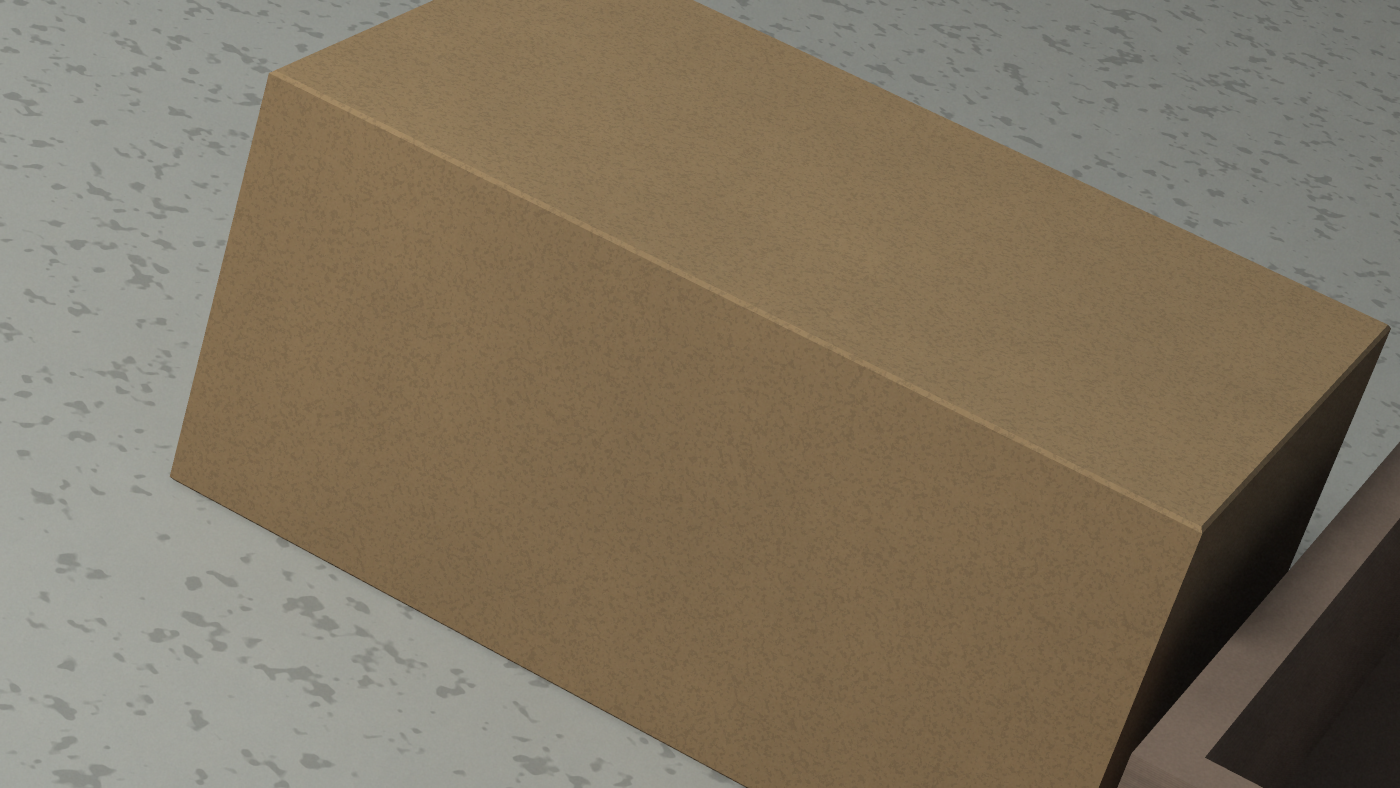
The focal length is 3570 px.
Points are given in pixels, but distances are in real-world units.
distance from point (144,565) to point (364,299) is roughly 70 millimetres
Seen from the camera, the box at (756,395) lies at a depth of 684 millimetres.
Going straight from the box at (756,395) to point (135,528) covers 139 millimetres.
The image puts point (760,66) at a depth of 782 millimetres.
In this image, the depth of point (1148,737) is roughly 627 millimetres.
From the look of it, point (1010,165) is 773 millimetres from the camera.
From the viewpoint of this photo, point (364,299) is 717 millimetres away.
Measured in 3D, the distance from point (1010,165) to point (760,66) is 59 millimetres.
